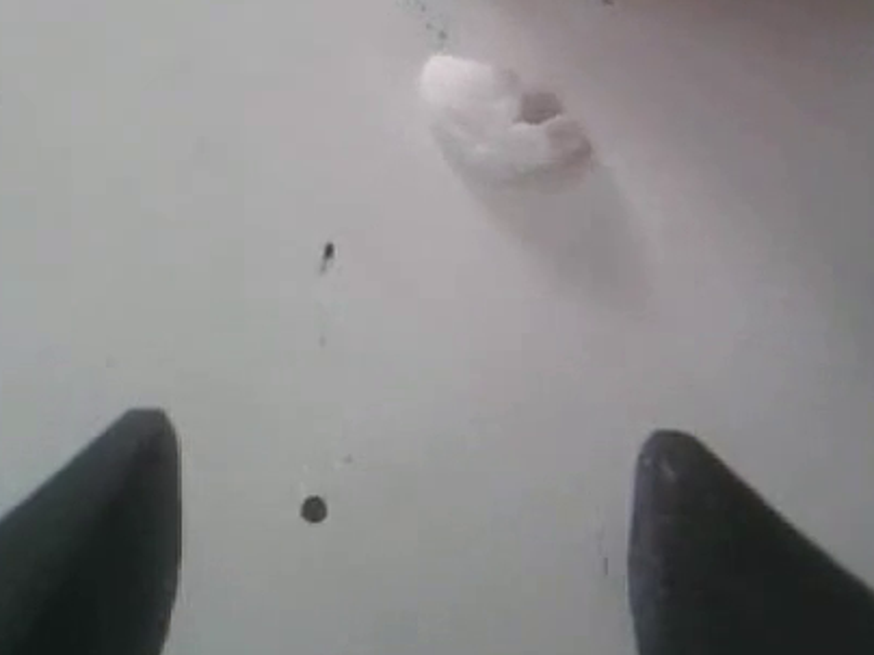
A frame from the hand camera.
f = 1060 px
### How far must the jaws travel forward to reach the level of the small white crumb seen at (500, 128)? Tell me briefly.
Looks like 72 millimeters.

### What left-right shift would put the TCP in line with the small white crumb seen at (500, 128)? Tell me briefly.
For the small white crumb seen at (500, 128): 16 millimeters right.

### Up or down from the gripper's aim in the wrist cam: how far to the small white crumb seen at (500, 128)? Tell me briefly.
23 millimeters up.

